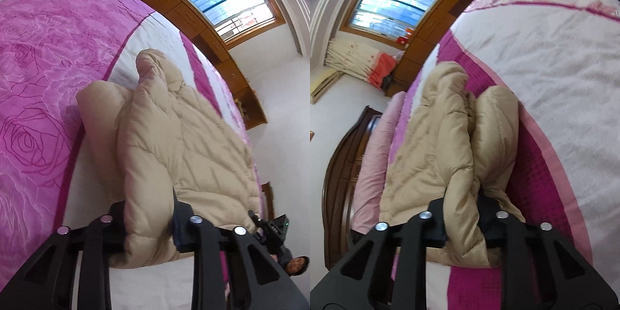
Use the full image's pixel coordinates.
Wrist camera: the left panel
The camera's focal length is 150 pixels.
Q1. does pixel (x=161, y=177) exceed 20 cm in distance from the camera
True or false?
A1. false

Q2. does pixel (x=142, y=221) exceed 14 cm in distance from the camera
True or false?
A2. false

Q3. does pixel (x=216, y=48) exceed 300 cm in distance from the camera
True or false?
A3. false

